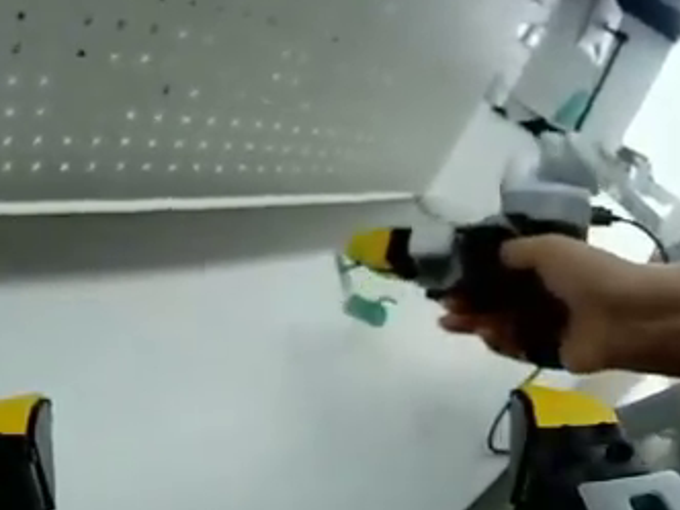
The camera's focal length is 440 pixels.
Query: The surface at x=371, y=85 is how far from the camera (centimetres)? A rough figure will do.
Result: roughly 46 cm
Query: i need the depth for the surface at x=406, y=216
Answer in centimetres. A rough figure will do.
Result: roughly 64 cm
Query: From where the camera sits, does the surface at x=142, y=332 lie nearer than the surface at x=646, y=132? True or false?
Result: true
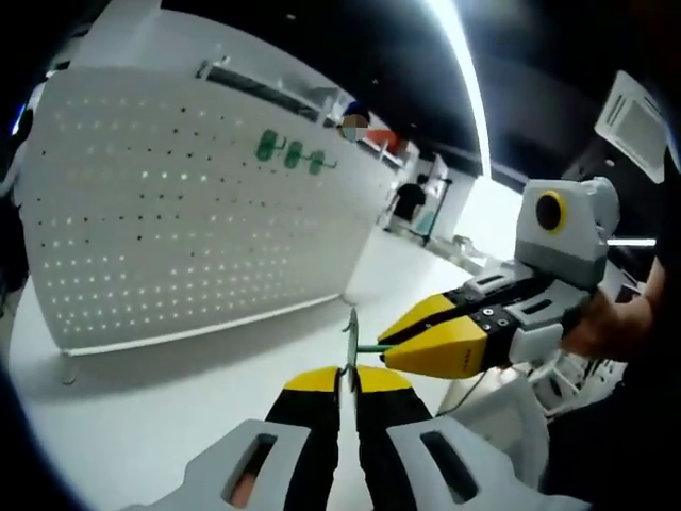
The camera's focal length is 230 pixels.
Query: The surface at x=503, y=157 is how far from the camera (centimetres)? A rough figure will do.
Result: roughly 325 cm
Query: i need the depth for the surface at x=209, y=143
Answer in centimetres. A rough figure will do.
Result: roughly 21 cm
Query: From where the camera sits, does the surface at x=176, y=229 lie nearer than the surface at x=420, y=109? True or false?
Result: true
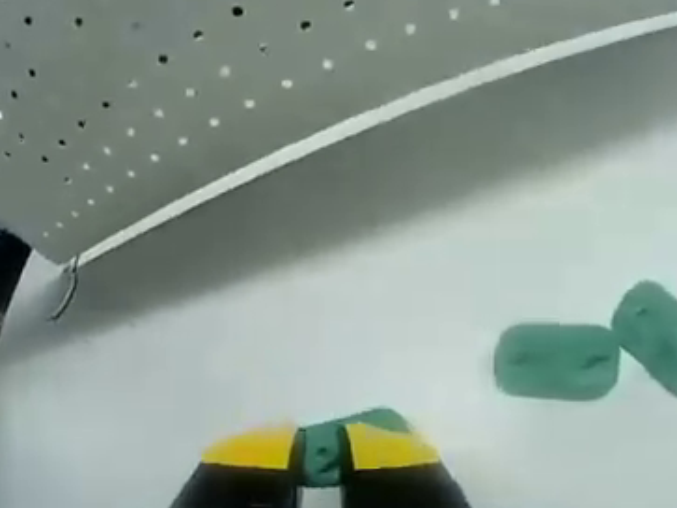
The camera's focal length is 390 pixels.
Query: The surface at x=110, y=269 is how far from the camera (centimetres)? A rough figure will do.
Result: roughly 29 cm
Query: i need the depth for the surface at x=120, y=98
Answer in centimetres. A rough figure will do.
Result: roughly 20 cm
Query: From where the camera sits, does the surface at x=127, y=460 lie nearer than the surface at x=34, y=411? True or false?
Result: true
